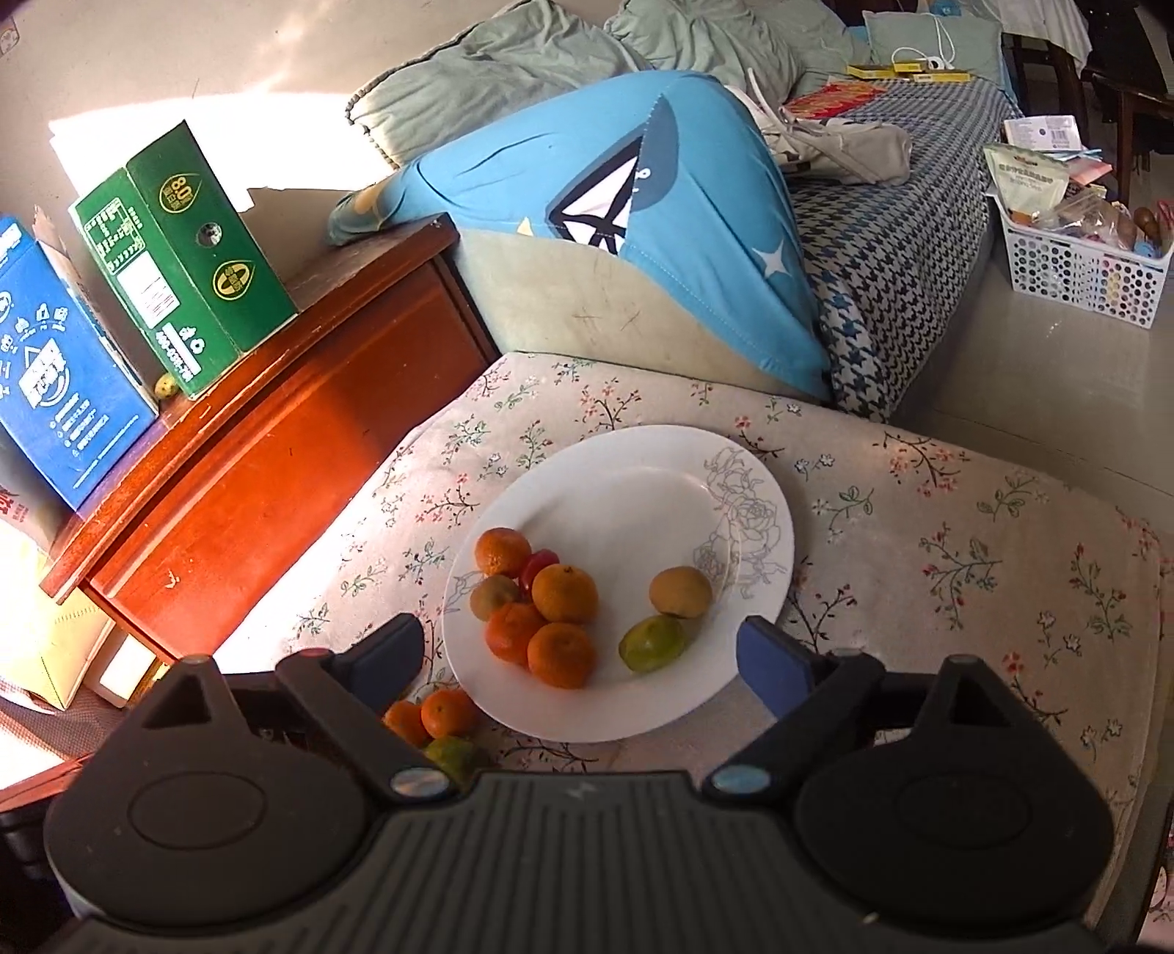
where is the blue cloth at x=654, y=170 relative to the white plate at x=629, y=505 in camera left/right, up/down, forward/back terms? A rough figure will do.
12 millimeters to the right, 192 millimeters up, 55 millimeters back
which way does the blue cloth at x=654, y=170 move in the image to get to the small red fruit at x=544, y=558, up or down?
down
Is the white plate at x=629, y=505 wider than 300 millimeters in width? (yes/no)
no
